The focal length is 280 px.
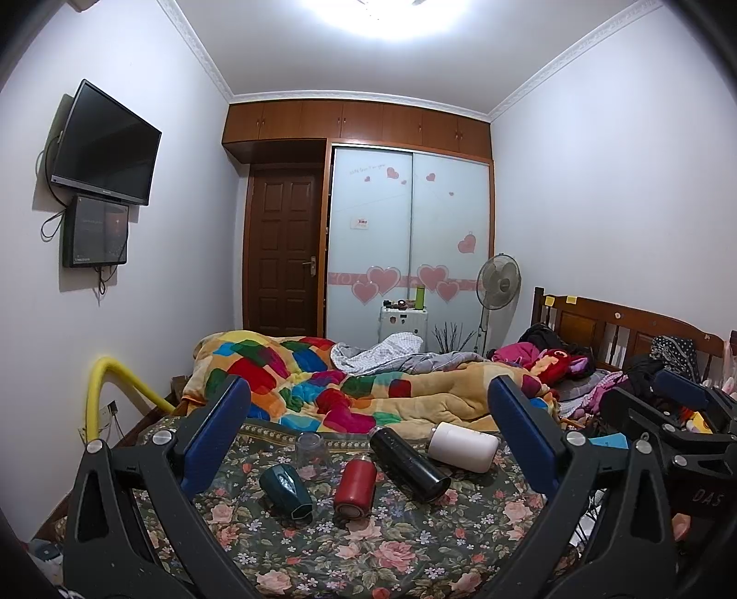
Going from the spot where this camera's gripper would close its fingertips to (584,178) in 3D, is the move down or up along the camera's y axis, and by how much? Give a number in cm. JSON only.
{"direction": "up", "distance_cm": 71.8}

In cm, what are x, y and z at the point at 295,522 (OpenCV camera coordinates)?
(-11.7, 36.0, 33.6)

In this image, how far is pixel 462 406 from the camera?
827 mm

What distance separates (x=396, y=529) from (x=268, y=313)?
2.782m

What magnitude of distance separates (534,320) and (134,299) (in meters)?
2.424

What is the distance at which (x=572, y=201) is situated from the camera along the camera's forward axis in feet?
4.311

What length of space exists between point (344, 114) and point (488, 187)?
1.460 metres

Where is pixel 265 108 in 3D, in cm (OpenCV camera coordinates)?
(-94.1, -169.8, 202.3)

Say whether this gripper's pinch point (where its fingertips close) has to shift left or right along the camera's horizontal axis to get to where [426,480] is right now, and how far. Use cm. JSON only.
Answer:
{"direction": "right", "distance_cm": 9.4}

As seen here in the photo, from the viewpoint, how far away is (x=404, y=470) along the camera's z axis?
1.412ft

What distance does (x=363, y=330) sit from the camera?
2378 mm

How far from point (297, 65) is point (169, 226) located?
59.44 inches

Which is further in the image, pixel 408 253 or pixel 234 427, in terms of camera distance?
pixel 408 253

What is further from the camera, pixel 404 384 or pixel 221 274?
pixel 221 274

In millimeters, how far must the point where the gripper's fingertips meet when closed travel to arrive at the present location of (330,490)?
429

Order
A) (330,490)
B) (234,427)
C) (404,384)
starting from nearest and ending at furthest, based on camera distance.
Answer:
(234,427)
(330,490)
(404,384)

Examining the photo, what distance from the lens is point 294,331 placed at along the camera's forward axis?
2917 mm

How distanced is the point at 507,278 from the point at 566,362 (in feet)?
3.330

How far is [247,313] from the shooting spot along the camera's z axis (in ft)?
9.357

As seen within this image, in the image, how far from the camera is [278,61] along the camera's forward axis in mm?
1498

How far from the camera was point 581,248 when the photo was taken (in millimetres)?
1275

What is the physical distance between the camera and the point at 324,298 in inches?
90.63

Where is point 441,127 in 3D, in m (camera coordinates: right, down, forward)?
(0.657, -1.553, 2.206)

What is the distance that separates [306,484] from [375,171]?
2.302m

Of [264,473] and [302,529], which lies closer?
[302,529]

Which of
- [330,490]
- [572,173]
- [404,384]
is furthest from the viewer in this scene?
[572,173]

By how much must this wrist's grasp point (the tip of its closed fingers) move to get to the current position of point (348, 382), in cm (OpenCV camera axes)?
(-7.5, 28.3, 89.0)
